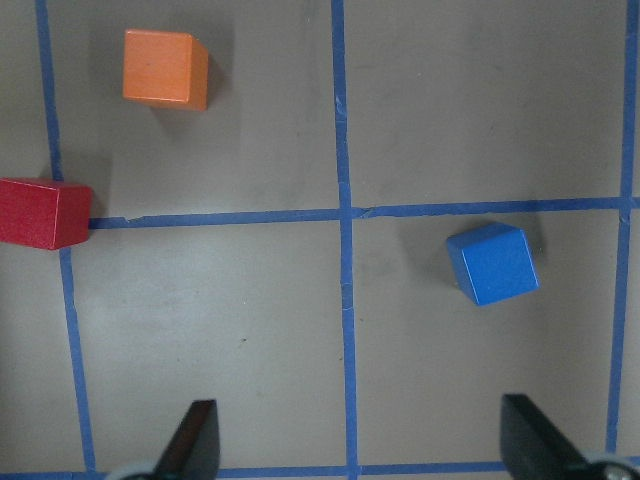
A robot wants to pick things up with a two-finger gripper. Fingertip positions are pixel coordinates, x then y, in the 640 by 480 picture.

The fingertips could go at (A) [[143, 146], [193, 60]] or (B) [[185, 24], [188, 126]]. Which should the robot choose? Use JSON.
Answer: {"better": "B", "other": "finger_hits_object"}

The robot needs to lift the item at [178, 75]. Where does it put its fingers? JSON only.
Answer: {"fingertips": [[170, 129], [175, 19]]}

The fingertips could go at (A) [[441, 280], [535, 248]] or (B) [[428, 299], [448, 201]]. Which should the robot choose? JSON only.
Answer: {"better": "A", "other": "slips"}

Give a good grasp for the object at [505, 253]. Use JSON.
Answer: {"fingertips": [[451, 221], [523, 299]]}

